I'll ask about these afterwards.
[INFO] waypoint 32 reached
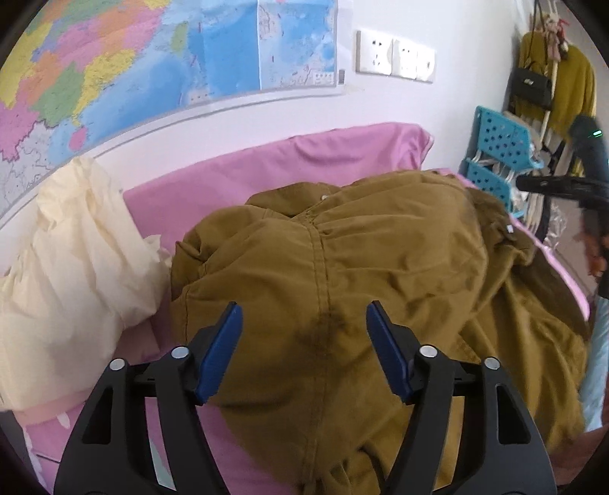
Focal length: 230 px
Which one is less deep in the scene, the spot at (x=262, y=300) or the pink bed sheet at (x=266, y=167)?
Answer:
the spot at (x=262, y=300)
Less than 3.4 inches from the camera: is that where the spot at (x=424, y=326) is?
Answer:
no
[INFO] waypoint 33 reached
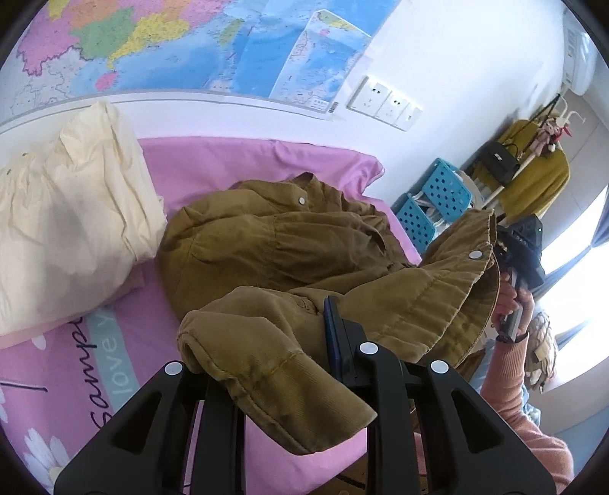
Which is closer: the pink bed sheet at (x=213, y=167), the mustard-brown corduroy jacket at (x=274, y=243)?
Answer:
the mustard-brown corduroy jacket
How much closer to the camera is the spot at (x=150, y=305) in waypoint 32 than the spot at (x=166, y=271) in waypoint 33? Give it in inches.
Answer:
3.5 inches
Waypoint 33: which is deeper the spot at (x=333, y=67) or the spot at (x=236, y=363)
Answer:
the spot at (x=333, y=67)
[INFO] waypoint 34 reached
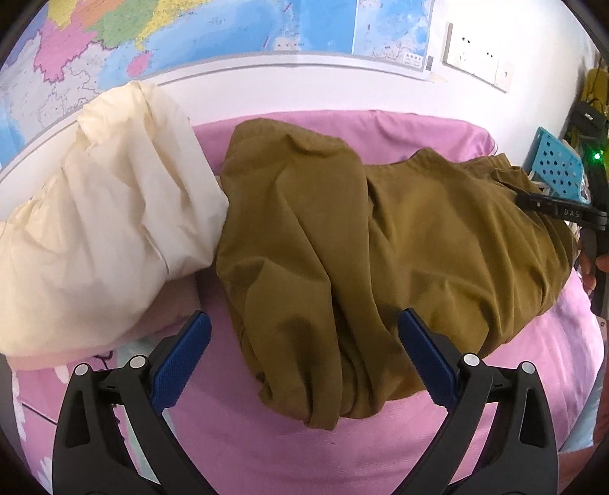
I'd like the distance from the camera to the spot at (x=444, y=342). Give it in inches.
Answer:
about 3.0 inches
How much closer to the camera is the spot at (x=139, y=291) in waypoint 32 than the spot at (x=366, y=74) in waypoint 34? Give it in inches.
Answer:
4.4 inches
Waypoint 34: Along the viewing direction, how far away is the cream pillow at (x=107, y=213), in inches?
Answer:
about 4.2 inches
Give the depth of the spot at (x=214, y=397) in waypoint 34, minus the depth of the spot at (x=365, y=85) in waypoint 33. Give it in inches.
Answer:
-9.5 inches
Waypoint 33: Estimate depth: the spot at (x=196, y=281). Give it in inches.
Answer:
about 9.8 inches
